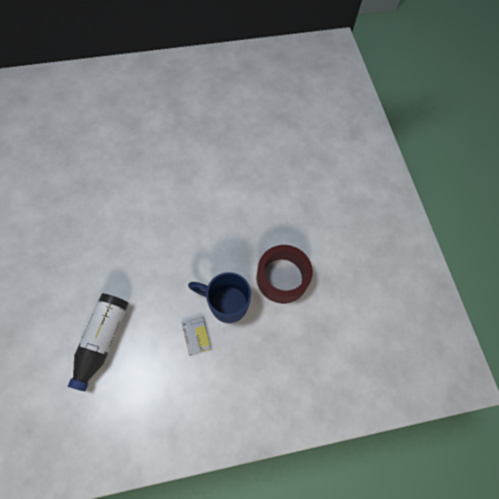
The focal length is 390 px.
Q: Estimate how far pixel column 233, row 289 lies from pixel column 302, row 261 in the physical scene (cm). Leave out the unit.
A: 13.9
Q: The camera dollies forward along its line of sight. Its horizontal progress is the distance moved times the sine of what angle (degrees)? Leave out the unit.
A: 22
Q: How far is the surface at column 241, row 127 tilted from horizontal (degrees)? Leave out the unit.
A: 0
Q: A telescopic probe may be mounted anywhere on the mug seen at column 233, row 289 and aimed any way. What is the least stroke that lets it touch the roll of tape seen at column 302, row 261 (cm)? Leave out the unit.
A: 2.6
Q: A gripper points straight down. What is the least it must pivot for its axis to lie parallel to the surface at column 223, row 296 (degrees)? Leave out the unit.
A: 89
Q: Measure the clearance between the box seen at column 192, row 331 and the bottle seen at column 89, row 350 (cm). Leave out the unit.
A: 10.1
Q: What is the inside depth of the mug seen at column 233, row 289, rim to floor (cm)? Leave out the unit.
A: 7.1
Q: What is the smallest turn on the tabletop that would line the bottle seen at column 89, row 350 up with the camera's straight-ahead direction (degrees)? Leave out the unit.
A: 12
